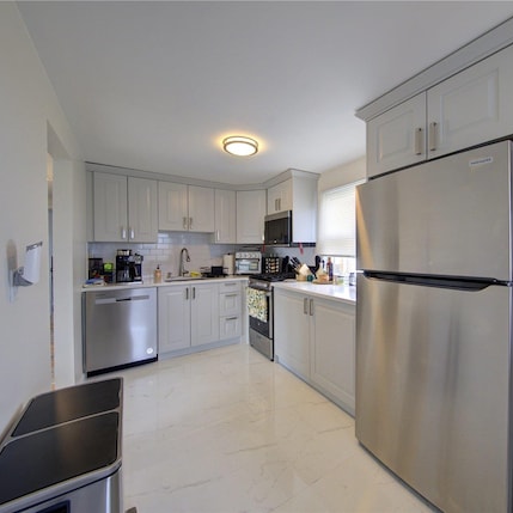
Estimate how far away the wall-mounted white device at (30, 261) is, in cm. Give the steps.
Edge pixels: (29, 244), (25, 286)
Physical span ≈ 15.4 cm
Span in pixels = √((29 - 25)² + (286 - 244)²) = 42 px
Focal length ≈ 270 px
Depth = focal length · physical span / span in pixels = 270 · 15.4 / 42 = 99.0 cm
